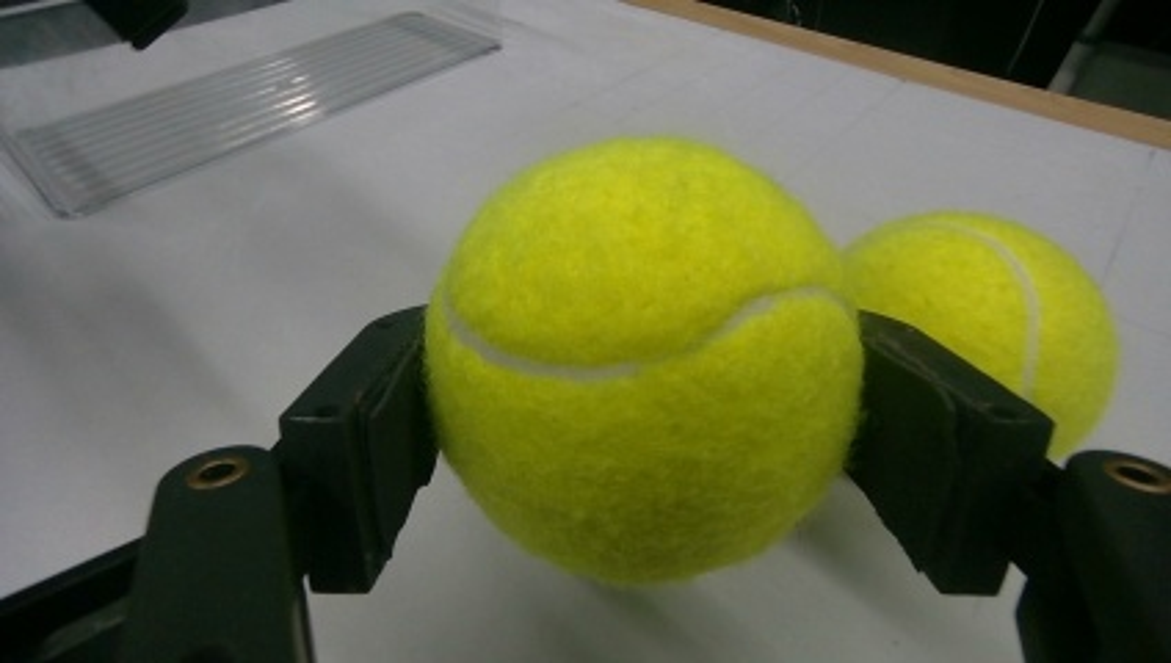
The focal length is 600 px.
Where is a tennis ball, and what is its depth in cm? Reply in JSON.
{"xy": [644, 354], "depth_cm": 5.5}
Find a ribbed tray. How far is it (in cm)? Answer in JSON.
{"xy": [122, 145], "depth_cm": 27.8}
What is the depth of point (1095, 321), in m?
0.120
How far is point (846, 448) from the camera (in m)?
0.078
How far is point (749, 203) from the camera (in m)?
0.061
